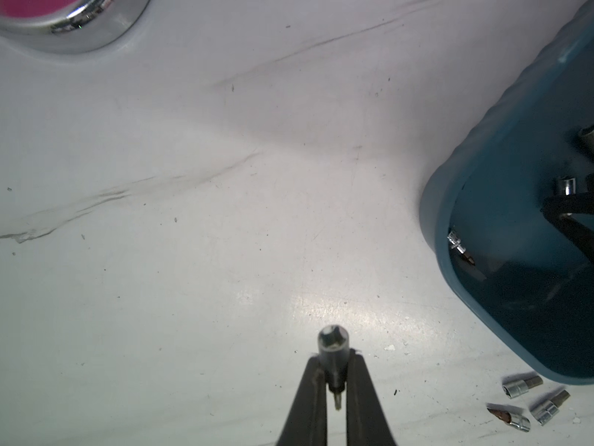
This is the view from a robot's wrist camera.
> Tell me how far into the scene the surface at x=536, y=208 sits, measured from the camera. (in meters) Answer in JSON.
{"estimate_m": 0.170}
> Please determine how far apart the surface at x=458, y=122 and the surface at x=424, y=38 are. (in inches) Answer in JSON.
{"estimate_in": 2.2}
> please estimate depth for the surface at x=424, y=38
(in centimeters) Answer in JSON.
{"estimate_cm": 15.5}
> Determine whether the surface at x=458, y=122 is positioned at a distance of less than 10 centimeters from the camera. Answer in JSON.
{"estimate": false}
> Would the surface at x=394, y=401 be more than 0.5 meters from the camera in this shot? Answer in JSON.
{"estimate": false}
